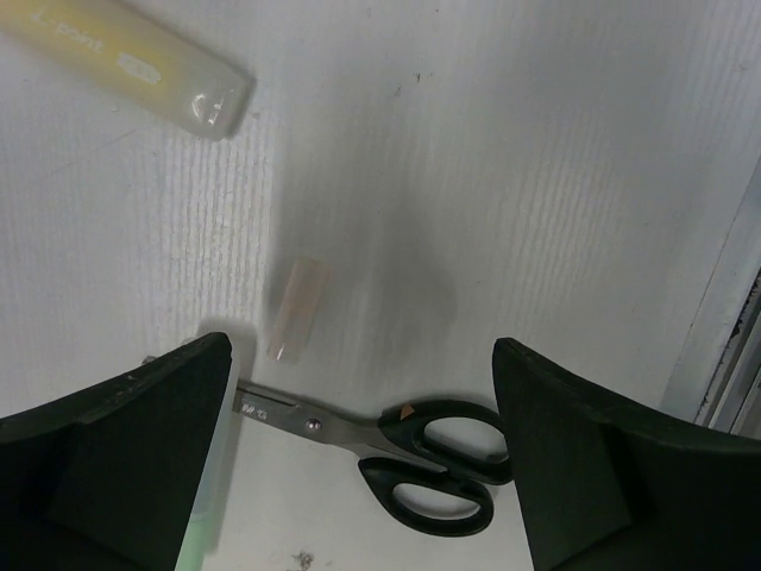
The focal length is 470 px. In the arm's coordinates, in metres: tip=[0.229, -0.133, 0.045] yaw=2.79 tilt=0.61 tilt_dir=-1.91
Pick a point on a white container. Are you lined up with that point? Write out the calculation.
White container: pixel (101, 38)
Going straight down, the gripper lands at: (361, 318)
Gap right in the image ~ -0.075 m
Gap up in the image ~ 0.091 m
Image right, in the arm's axes = (cos(yaw), sin(yaw)) = (cos(2.79), sin(2.79)) = (-0.939, 0.344)
Image up, in the arm's axes = (-sin(yaw), cos(yaw)) = (-0.344, -0.939)
Move = gap right * image right + gap up * image up = -0.075 * (-0.939, 0.344) + 0.091 * (-0.344, -0.939) = (0.039, -0.111) m
Target = tip + move = (0.229, -0.133) + (0.039, -0.111) = (0.268, -0.244) m
Distance to move = sqrt(0.039**2 + (-0.111)**2) = 0.118 m
Lined up (within 0.02 m)? 0.118 >= 0.02, so no
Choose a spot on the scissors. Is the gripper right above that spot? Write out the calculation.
Scissors: pixel (397, 455)
Going straight down, the gripper lands at: (361, 318)
Gap right in the image ~ 0.016 m
Gap up in the image ~ -0.060 m
Image right, in the arm's axes = (cos(yaw), sin(yaw)) = (cos(2.79), sin(2.79)) = (-0.939, 0.344)
Image up, in the arm's axes = (-sin(yaw), cos(yaw)) = (-0.344, -0.939)
Move = gap right * image right + gap up * image up = 0.016 * (-0.939, 0.344) + (-0.060) * (-0.344, -0.939) = (0.006, 0.062) m
Target = tip + move = (0.229, -0.133) + (0.006, 0.062) = (0.235, -0.071) m
Distance to move = sqrt(0.006**2 + 0.062**2) = 0.062 m
Lined up (within 0.02 m)? 0.062 >= 0.02, so no
